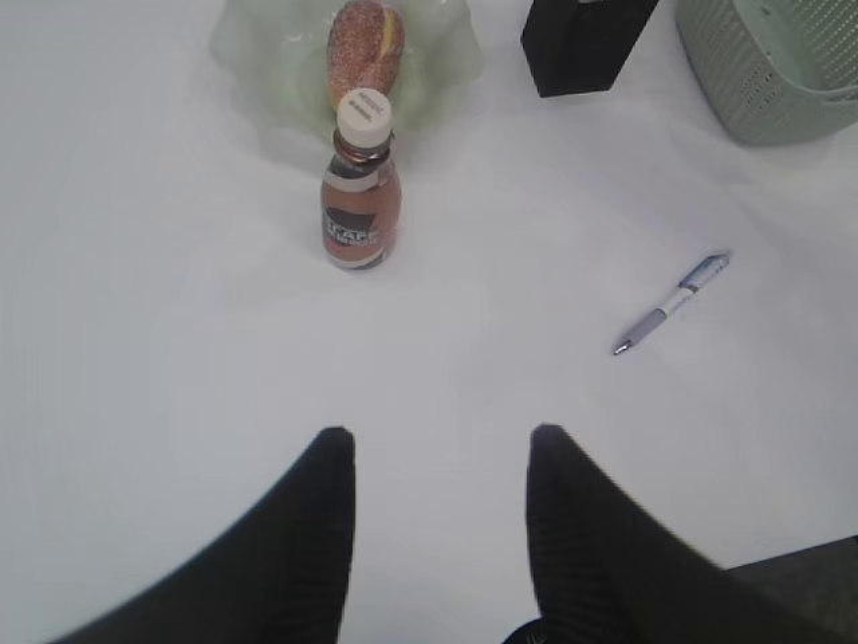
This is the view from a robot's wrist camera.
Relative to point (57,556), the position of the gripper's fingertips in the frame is higher.
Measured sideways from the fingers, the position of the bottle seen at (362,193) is 4.8 cm to the left.
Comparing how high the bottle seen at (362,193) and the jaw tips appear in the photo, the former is higher.
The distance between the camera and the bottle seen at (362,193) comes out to 43.1 cm.
